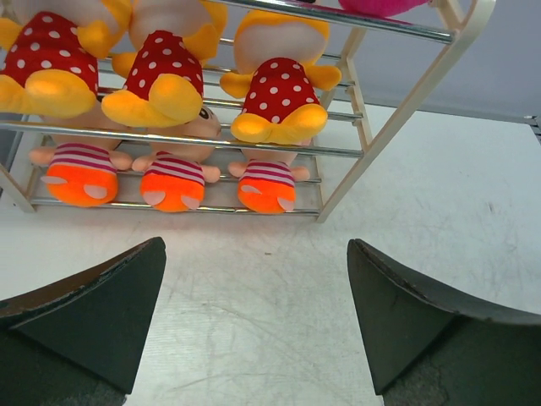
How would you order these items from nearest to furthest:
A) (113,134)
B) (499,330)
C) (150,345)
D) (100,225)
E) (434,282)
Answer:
(499,330), (434,282), (113,134), (150,345), (100,225)

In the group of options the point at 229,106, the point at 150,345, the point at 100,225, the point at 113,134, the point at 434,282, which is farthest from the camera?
the point at 100,225

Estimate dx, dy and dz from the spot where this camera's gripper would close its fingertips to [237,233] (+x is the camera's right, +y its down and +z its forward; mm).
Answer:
(-45, 24, 377)

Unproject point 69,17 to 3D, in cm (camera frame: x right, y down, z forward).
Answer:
(-19.0, -18.1, 31.4)

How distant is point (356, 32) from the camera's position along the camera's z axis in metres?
0.443

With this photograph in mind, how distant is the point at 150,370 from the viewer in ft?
1.357

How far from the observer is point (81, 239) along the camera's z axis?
47.0cm

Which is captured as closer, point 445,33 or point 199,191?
point 445,33

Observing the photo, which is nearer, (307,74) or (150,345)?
(307,74)

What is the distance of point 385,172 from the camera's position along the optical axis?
25.71 inches

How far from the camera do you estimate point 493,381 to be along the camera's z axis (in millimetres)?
57

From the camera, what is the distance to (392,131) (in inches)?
14.12

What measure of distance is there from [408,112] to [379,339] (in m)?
0.283

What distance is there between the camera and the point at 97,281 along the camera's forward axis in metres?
0.093

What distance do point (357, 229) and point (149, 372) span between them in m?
0.384

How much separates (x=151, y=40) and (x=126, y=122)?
88 millimetres

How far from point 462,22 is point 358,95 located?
0.624 ft

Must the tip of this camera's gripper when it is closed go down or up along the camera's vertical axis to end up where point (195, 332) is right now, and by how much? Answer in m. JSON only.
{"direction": "down", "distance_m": 0.152}

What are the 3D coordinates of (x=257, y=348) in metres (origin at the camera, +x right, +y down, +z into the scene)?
(-0.016, 0.194, 0.452)

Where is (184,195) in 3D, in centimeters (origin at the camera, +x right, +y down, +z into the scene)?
(-11.5, -1.5, 45.4)

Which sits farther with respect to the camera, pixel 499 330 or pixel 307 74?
pixel 307 74

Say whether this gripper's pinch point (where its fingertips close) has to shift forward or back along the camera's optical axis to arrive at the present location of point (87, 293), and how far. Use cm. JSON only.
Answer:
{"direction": "back", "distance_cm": 6.3}

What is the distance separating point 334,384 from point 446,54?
41.4 cm

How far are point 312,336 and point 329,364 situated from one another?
4.4 cm

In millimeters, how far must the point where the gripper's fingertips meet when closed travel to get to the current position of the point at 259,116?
223

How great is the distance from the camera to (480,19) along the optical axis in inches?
9.82

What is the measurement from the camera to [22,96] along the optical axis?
29.6cm
